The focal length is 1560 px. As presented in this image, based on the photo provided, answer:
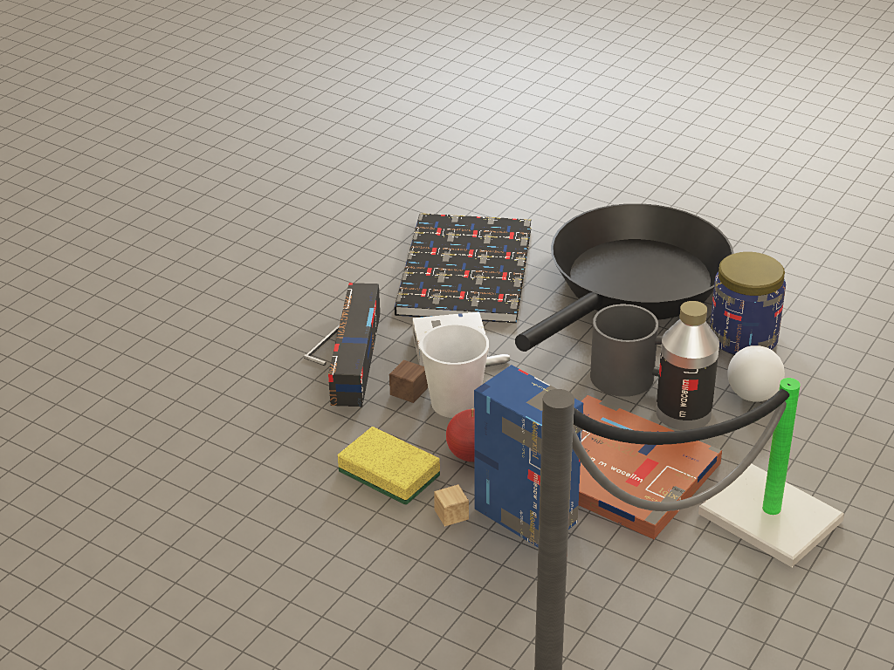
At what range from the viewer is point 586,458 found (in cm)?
133.1

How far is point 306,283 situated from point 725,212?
607 mm

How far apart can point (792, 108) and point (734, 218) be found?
1.171 feet

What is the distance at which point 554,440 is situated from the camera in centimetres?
127.5

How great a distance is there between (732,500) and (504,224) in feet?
2.031

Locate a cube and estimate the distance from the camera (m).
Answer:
(408, 381), 1.856 m

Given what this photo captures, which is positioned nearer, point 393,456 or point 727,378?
point 393,456

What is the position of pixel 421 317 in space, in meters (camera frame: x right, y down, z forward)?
(-0.033, -0.023, 2.017)

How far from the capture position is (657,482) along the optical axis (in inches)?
67.67

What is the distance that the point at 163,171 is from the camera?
2331 millimetres

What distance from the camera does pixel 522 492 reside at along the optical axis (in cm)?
164.2

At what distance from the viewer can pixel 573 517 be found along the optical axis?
1686 mm

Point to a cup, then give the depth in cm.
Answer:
(454, 365), 178.9 cm

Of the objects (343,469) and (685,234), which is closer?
(343,469)

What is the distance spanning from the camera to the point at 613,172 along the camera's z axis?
2.314m

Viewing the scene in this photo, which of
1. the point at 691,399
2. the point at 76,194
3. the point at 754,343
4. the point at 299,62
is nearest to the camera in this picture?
the point at 691,399

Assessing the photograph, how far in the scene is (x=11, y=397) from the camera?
1.891 meters

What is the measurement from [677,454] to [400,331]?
1.376ft

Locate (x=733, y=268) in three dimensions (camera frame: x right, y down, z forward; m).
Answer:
(0.350, -0.082, 1.908)
